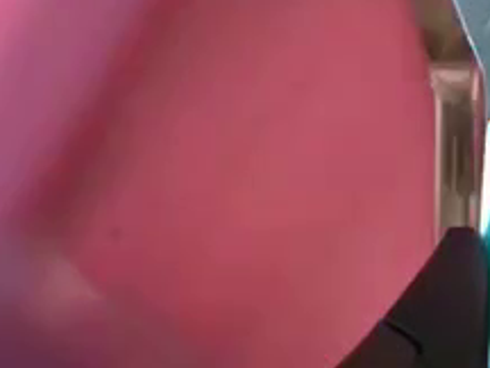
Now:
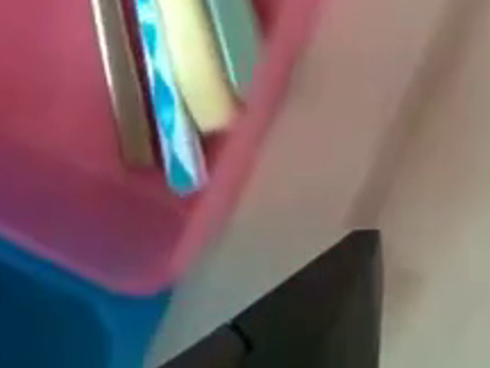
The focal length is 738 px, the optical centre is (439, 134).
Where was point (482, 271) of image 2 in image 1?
out of view
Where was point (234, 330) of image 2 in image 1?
on the gripper
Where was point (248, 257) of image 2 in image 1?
out of view
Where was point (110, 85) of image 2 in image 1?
out of view
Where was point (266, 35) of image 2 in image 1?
out of view
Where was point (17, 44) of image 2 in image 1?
[280, 275]
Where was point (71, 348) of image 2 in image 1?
out of view
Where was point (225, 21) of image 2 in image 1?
out of view
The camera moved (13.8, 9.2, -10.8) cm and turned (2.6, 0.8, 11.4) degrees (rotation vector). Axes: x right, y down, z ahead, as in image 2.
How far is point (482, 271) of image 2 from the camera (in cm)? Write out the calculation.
In image 1: out of view, so can't triangulate
Depth by eye ≈ 30.6 cm
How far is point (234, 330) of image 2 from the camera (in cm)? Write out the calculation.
In image 1: it moves with the camera, so can't triangulate
Depth by eye ≈ 7.3 cm
